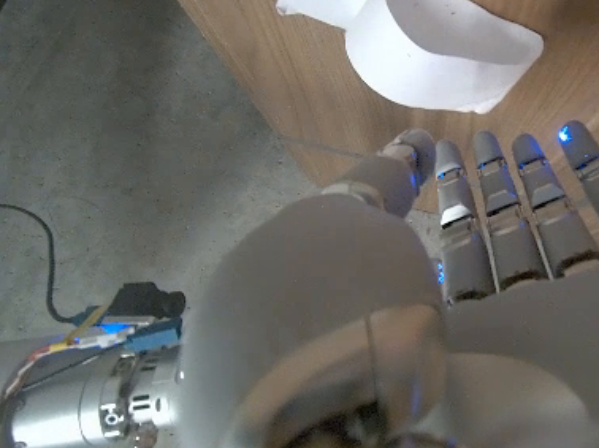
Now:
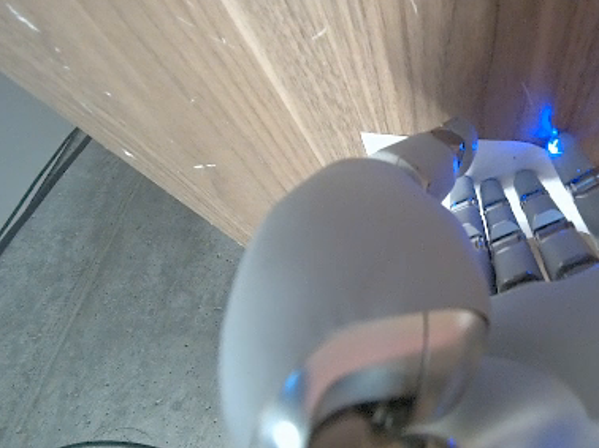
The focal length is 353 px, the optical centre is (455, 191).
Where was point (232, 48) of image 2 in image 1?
out of view
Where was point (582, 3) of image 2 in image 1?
out of view
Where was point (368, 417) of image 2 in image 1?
on the gripper
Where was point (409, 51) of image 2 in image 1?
out of view
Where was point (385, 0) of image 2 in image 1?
out of view
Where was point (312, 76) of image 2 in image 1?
out of view
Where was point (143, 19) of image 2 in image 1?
out of view
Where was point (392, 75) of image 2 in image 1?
out of view
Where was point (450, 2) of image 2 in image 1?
out of view
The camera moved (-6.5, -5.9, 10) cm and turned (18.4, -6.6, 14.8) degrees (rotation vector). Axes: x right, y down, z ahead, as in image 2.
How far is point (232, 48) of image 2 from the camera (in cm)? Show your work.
Match in image 1: out of view, so can't triangulate
Depth ≈ 12.1 cm
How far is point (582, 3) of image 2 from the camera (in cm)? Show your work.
Match in image 1: out of view, so can't triangulate
Depth ≈ 10.4 cm
